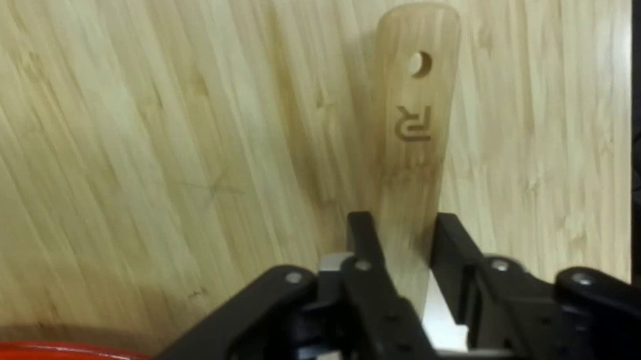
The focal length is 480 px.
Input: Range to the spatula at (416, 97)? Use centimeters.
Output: 14.0 centimeters.
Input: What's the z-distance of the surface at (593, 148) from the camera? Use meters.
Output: 0.194 meters.
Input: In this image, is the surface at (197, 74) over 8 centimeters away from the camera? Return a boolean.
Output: True
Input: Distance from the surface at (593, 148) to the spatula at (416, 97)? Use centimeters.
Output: 9.8 centimeters.
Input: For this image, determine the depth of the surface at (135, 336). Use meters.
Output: 0.190 meters.
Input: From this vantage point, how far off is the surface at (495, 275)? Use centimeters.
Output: 12.4 centimeters.
